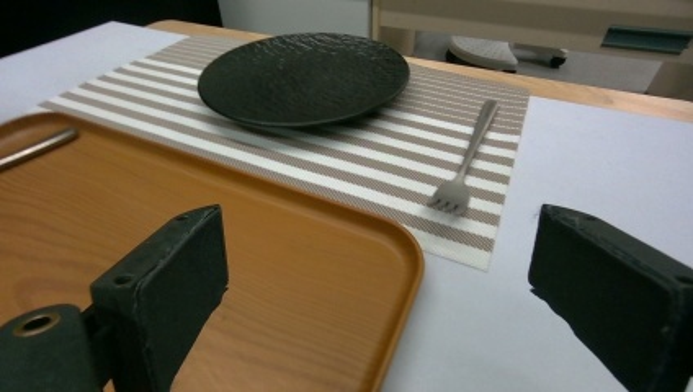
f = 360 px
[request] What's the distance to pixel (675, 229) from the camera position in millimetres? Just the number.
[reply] 224
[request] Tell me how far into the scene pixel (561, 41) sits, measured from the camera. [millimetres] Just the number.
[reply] 1199
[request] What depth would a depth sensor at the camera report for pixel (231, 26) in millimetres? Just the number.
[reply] 1672
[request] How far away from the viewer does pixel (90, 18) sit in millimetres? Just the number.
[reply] 1059
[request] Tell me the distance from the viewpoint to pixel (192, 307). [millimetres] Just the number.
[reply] 75
